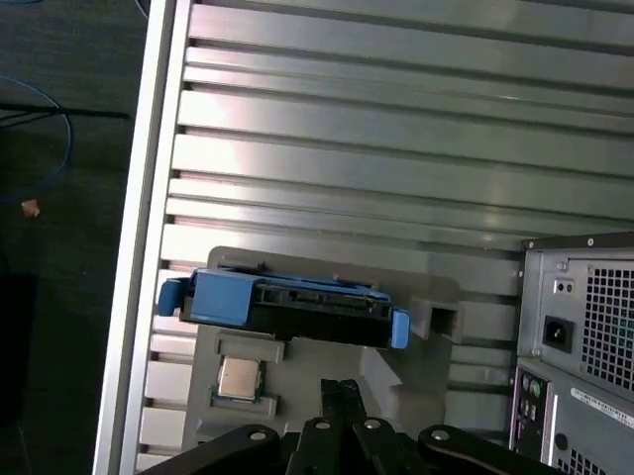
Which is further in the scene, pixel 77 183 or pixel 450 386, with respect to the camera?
pixel 77 183

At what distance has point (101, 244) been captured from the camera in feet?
3.781

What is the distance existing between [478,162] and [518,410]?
0.214 m

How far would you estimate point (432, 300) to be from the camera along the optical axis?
30.4cm

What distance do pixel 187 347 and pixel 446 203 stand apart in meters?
0.258

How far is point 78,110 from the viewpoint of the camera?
1094 mm

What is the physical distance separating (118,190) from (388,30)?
104.3cm

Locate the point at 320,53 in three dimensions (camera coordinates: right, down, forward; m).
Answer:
(0.003, -0.168, 0.348)

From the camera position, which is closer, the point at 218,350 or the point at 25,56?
the point at 218,350

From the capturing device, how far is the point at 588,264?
0.278 metres

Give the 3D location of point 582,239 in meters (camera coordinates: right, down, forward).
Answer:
(0.183, -0.001, 0.267)

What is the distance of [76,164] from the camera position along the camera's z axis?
1162 millimetres

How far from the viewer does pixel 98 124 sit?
1167 millimetres

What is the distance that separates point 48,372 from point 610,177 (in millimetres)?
1388

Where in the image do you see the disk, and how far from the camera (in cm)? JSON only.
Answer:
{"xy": [288, 308], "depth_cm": 18.5}

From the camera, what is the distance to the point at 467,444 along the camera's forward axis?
0.102 meters

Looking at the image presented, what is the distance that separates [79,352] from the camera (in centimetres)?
114.0

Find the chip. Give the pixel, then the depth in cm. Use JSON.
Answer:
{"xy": [239, 376], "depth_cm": 31.9}

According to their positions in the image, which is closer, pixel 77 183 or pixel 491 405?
pixel 491 405
